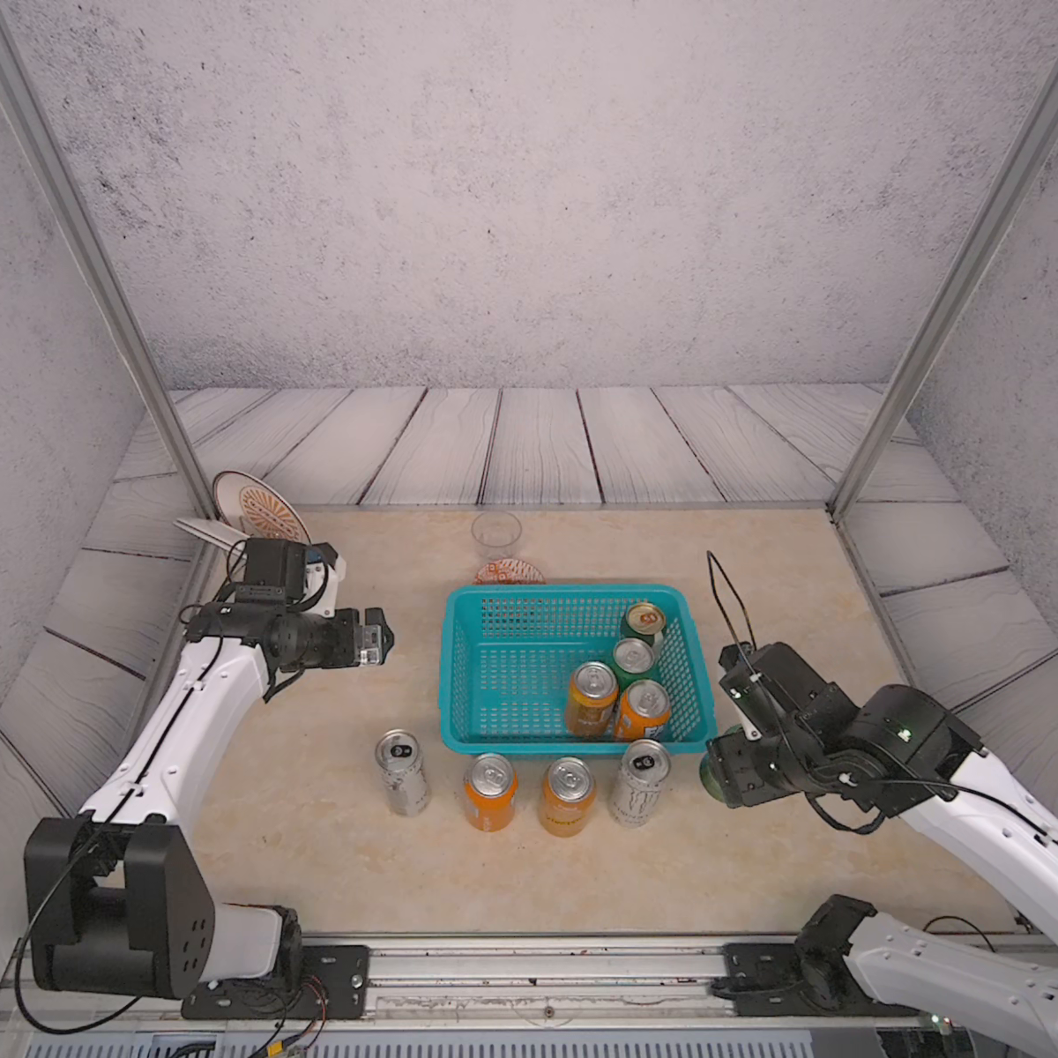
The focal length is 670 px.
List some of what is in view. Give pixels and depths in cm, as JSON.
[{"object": "silver drink can", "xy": [398, 752], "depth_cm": 77.9}, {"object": "white monster energy can", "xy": [641, 780], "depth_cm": 75.7}, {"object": "patterned upright plate", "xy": [243, 502], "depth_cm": 105.9}, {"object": "brown gold drink can", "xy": [644, 620], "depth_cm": 93.4}, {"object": "red patterned bowl", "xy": [501, 571], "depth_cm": 109.1}, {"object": "clear plastic cup", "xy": [495, 533], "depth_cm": 115.3}]
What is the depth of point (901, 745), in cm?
45.9
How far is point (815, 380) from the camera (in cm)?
107.0
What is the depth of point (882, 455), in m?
1.145
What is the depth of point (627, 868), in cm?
83.1
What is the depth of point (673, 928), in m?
0.787
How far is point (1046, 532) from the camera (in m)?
0.816
